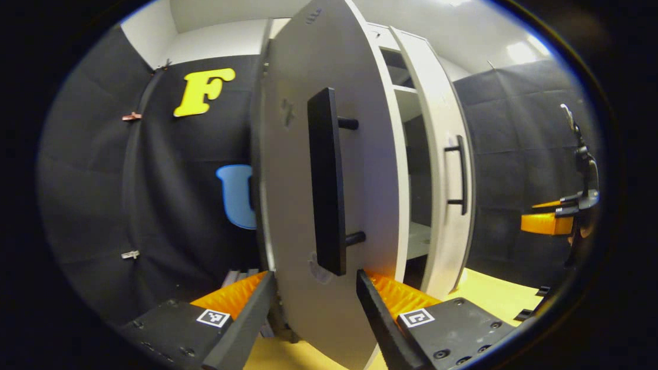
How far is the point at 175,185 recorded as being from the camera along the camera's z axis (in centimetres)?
63.0

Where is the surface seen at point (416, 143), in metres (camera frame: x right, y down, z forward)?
(0.331, -0.176, 0.644)

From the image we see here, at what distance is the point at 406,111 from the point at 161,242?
46.57 inches

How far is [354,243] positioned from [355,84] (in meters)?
0.142

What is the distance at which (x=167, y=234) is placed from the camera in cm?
59.5

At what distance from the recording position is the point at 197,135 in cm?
67.6

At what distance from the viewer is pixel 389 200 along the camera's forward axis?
117mm

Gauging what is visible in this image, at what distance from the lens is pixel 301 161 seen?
0.217m

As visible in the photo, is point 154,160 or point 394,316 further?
point 154,160

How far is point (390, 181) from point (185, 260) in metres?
0.975

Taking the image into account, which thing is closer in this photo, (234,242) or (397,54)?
(397,54)

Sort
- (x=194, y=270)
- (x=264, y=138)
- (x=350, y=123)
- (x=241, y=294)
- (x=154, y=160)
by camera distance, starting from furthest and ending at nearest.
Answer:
(x=194, y=270)
(x=154, y=160)
(x=264, y=138)
(x=350, y=123)
(x=241, y=294)

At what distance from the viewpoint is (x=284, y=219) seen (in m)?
0.269

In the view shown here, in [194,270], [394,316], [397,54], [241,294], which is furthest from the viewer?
[194,270]

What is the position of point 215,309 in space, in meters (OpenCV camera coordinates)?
(-0.055, 0.072, 0.061)

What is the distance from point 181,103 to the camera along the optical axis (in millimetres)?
615

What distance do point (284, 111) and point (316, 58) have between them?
10.3cm

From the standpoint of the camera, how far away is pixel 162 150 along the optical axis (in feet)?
1.916

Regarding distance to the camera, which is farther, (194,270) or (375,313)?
(194,270)

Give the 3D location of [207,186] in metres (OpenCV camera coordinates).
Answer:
(-0.538, 0.008, 0.711)

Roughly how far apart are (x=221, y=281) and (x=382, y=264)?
0.959m

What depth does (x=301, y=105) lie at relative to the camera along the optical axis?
0.210 m

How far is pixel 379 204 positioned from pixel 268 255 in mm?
306
